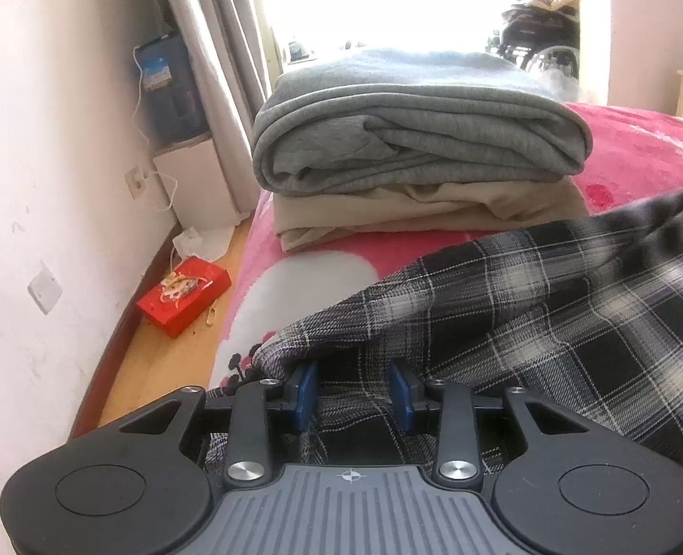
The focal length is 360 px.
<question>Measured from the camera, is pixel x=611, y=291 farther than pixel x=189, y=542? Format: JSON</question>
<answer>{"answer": true}</answer>
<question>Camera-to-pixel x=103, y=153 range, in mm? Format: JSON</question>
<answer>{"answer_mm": 776}</answer>
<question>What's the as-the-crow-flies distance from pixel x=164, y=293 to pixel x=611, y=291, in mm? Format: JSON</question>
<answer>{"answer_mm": 968}</answer>
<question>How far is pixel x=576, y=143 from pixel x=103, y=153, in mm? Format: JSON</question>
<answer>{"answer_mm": 1035}</answer>
